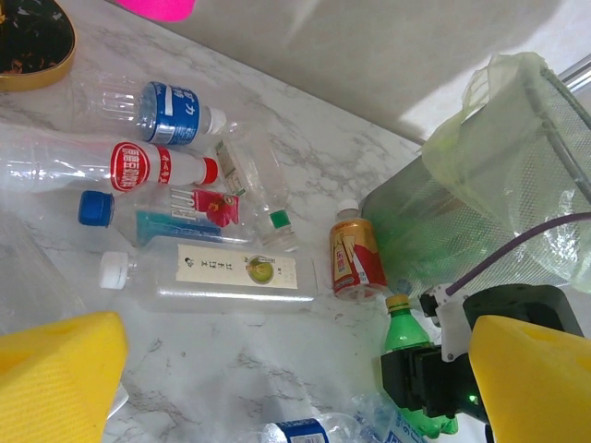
[request] To put the blue label seen at x=177, y=103 dead centre, is aiming the camera a bit more to the right the correct fix?
[reply] no
[request] Reading the image line by line, starting at the top like a page of text, which of the blue label seen at x=177, y=103 or the white label seen at x=201, y=265 comes later?
[reply] the white label
[request] Using top-left origin pixel coordinates, which of the red label seen at x=130, y=161 or the white label seen at x=201, y=265 has the maximum vertical coordinate?
[reply] the white label
[request] Which way does the white label seen at x=201, y=265 travel if it's shoved inward, toward the photo's middle, right or left?
[reply] right
[request] Splitting the image down the middle and listing items per half, on which half's list, left or right, does the blue label seen at x=177, y=103 not appear?
[reply] right
[request] If the red label seen at x=130, y=161 were knocked straight sideways toward the closer of the photo's left and right edges, which edge would it head for, right or left?
[reply] left
